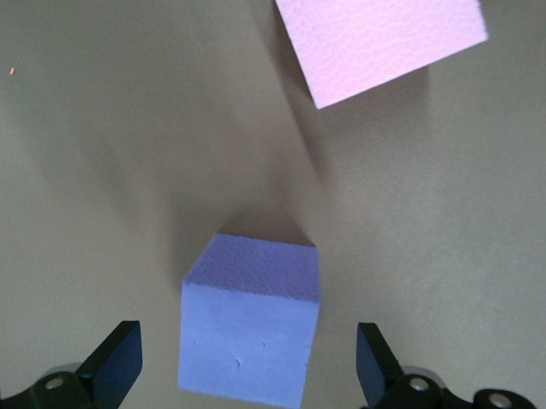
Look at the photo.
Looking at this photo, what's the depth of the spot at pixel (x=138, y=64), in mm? 192 mm
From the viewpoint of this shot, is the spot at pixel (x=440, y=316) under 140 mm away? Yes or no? No
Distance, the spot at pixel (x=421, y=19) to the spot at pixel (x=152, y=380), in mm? 257 mm
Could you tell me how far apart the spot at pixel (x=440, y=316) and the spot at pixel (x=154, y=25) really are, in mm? 226 mm
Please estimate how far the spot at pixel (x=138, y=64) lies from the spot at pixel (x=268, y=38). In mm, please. 70 mm
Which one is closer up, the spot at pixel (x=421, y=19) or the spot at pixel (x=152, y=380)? The spot at pixel (x=421, y=19)
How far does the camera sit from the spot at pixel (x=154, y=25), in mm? 185 mm
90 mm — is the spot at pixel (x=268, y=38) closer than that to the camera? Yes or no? No
